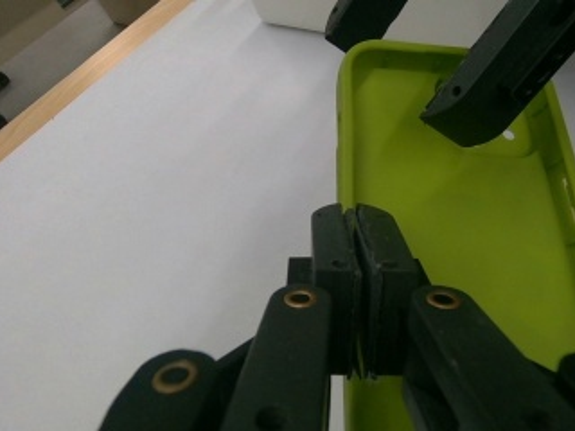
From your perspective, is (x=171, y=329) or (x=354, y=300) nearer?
(x=354, y=300)

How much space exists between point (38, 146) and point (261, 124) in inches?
8.41

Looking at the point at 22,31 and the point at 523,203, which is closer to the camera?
the point at 523,203

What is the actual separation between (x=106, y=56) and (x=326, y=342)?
19.88 inches

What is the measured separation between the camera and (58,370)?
22.7cm

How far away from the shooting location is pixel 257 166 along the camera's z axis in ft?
0.896

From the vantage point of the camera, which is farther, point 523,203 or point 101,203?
point 101,203

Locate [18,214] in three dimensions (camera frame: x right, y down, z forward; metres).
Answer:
(-0.209, -0.001, 0.315)

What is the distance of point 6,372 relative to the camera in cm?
23.6

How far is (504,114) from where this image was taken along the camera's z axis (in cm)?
9.1

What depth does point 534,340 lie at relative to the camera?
0.306 feet

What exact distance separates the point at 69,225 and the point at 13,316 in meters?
0.069

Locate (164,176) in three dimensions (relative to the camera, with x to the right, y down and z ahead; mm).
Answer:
(-90, -29, 293)

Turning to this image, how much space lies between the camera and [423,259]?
0.100m

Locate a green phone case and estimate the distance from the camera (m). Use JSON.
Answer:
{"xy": [468, 234], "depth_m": 0.104}

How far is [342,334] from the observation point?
7.8 centimetres

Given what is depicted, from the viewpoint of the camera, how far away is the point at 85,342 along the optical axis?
0.764 feet

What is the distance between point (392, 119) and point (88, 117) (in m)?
0.329
